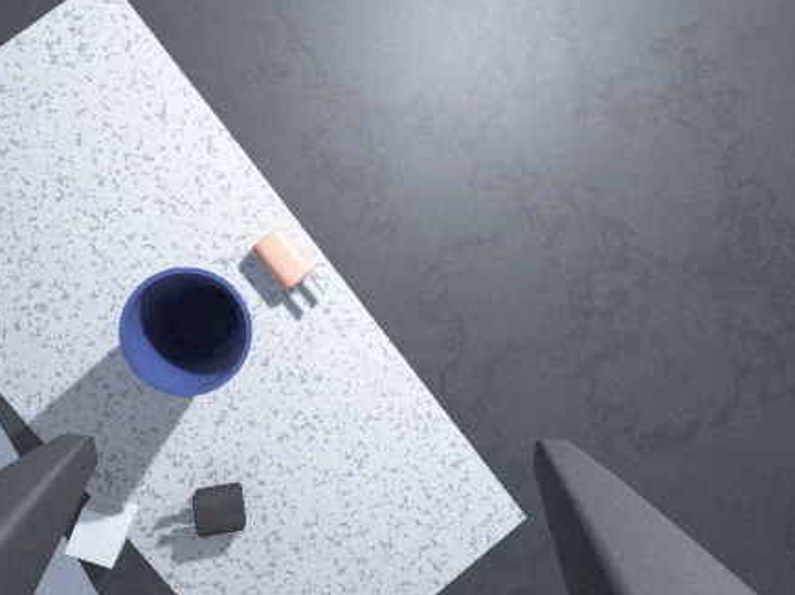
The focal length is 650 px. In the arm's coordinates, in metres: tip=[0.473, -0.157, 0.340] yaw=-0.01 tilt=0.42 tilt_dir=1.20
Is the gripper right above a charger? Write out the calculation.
Charger: pixel (215, 509)
Where the gripper would land: (280, 312)
Offset right in the image ≈ -0.043 m
Offset up in the image ≈ -0.128 m
Image right, in the arm's axes = (cos(yaw), sin(yaw)) = (cos(-0.01), sin(-0.01)) = (1.000, -0.010)
Image up, in the arm's axes = (-sin(yaw), cos(yaw)) = (0.010, 1.000)
Move = offset right · image right + offset up · image up = -0.043 · (1.000, -0.010) + (-0.128) · (0.010, 1.000) = (-0.044, -0.128) m
Goal = tip + move = (0.473, -0.157) + (-0.044, -0.128) = (0.429, -0.285) m
Distance to move = √((-0.044)² + (-0.128)²) = 0.135 m
Lined up (within 0.02 m)? 0.135 ≥ 0.02, so no
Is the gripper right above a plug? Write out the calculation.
Plug: pixel (283, 259)
Where the gripper would land: (280, 312)
Offset right in the image ≈ 0.002 m
Offset up in the image ≈ 0.037 m
Image right, in the arm's axes = (cos(yaw), sin(yaw)) = (cos(-0.01), sin(-0.01)) = (1.000, -0.010)
Image up, in the arm's axes = (-sin(yaw), cos(yaw)) = (0.010, 1.000)
Move = offset right · image right + offset up · image up = 0.002 · (1.000, -0.010) + 0.037 · (0.010, 1.000) = (0.002, 0.037) m
Goal = tip + move = (0.473, -0.157) + (0.002, 0.037) = (0.475, -0.120) m
Distance to move = √(0.002² + 0.037²) = 0.037 m
Lined up (within 0.02 m)? 0.037 ≥ 0.02, so no
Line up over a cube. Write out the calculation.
Cube: pixel (101, 529)
Where the gripper would land: (280, 312)
Offset right in the image ≈ -0.114 m
Offset up in the image ≈ -0.136 m
Image right, in the arm's axes = (cos(yaw), sin(yaw)) = (cos(-0.01), sin(-0.01)) = (1.000, -0.010)
Image up, in the arm's axes = (-sin(yaw), cos(yaw)) = (0.010, 1.000)
Move = offset right · image right + offset up · image up = -0.114 · (1.000, -0.010) + (-0.136) · (0.010, 1.000) = (-0.115, -0.135) m
Goal = tip + move = (0.473, -0.157) + (-0.115, -0.135) = (0.358, -0.292) m
Distance to move = √((-0.115)² + (-0.135)²) = 0.177 m
Lined up before moving (within 0.02 m)? 0.177 ≥ 0.02, so no
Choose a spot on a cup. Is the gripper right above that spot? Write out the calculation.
Cup: pixel (186, 331)
Where the gripper would land: (280, 312)
Offset right in the image ≈ -0.064 m
Offset up in the image ≈ -0.013 m
Image right, in the arm's axes = (cos(yaw), sin(yaw)) = (cos(-0.01), sin(-0.01)) = (1.000, -0.010)
Image up, in the arm's axes = (-sin(yaw), cos(yaw)) = (0.010, 1.000)
Move = offset right · image right + offset up · image up = -0.064 · (1.000, -0.010) + (-0.013) · (0.010, 1.000) = (-0.064, -0.012) m
Goal = tip + move = (0.473, -0.157) + (-0.064, -0.012) = (0.409, -0.169) m
Distance to move = √((-0.064)² + (-0.012)²) = 0.065 m
Lined up (within 0.02 m)? 0.065 ≥ 0.02, so no
